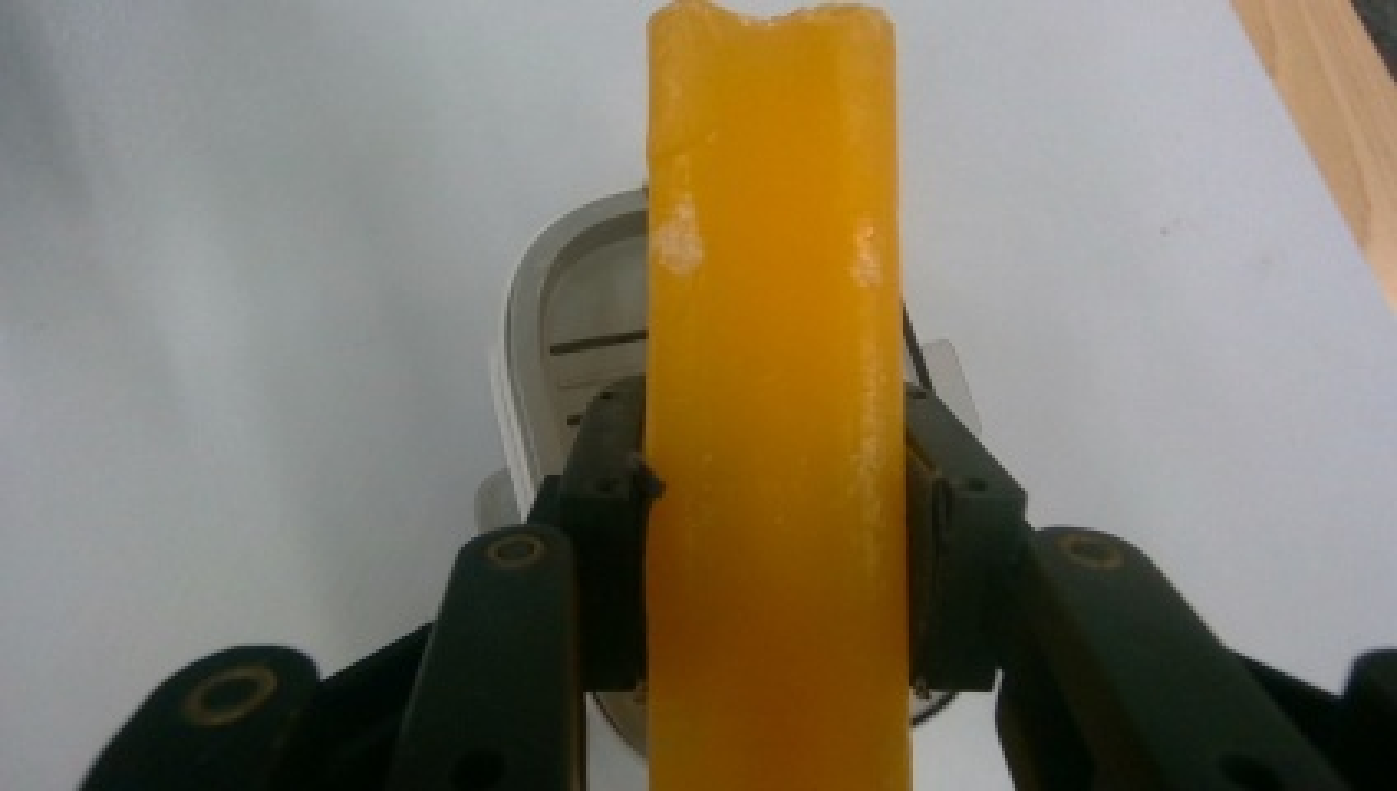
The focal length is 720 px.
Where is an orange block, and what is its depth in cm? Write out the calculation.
Location: (772, 403)
Opposite edges: (650, 395), (901, 395)
Size in the image = 901 - 650 = 251 px
Real size ~ 2.9 cm
Distance from the camera = focal length * real size / size in the image = 720 * 2.9 / 251 = 8.3 cm
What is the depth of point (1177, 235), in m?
0.214
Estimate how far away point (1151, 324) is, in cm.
21.0
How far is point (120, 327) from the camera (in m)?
0.198
